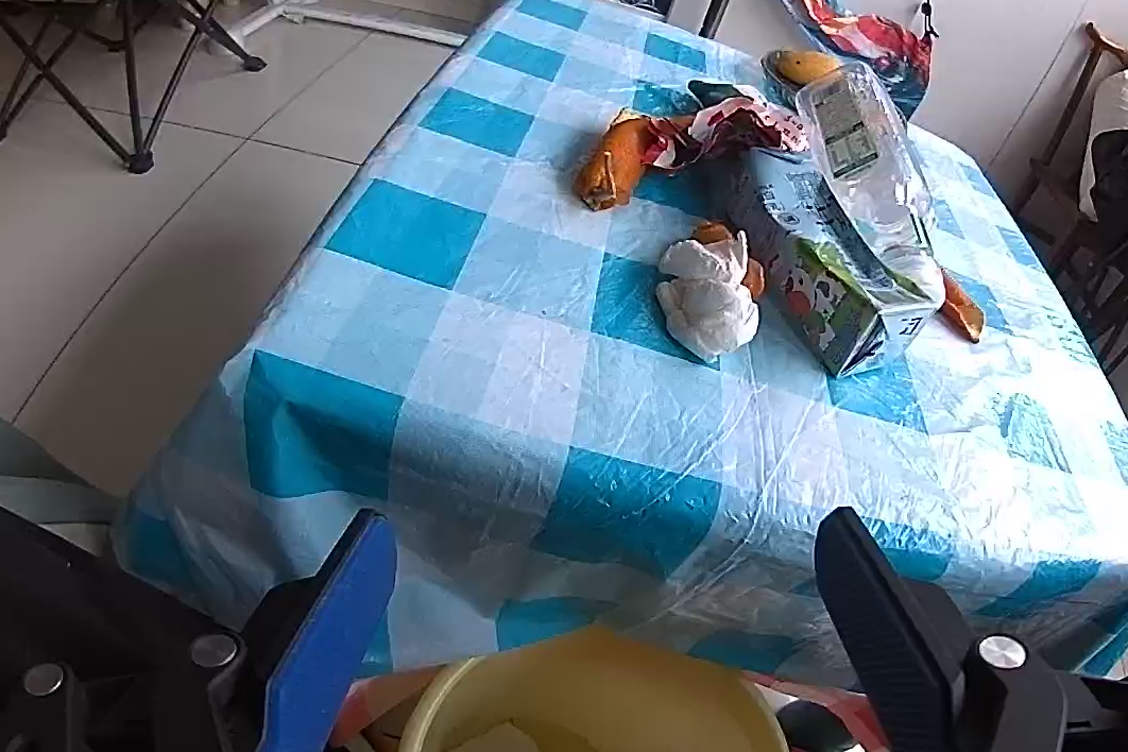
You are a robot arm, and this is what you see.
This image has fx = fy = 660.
Cropping slivers off the image's lower edge, which object is lost sooner, the crumpled tissue or the red wrapper?
the crumpled tissue
Say someone nudges the yellow bin at 742,730 straight toward the middle of the picture. Would it slide right or left?
left
Would it be wrong to say the part of the yellow bin at 742,730 is in the left half of the picture?
yes
